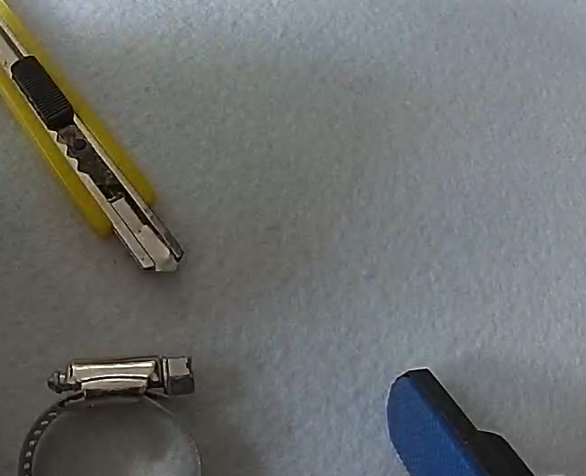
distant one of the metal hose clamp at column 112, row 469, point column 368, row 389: point column 368, row 389
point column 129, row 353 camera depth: 0.113 meters
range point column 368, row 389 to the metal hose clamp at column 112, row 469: 0.058 meters
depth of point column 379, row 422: 0.119 meters
